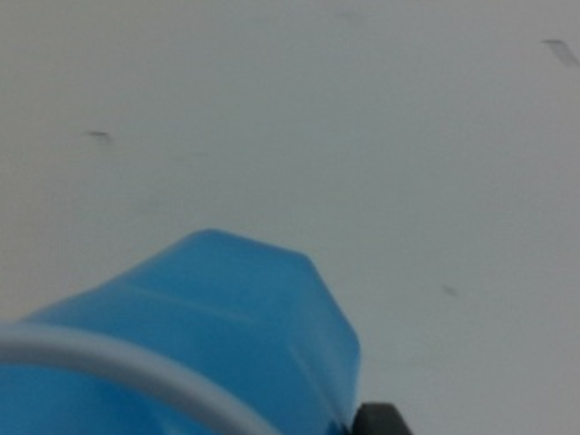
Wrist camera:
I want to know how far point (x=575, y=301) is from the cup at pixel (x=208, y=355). 19cm
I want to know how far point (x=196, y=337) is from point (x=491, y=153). 18cm
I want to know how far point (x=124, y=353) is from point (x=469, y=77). 24cm
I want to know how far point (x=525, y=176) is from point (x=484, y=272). 4cm
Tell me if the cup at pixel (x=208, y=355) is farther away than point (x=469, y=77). no
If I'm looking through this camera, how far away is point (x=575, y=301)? 34cm
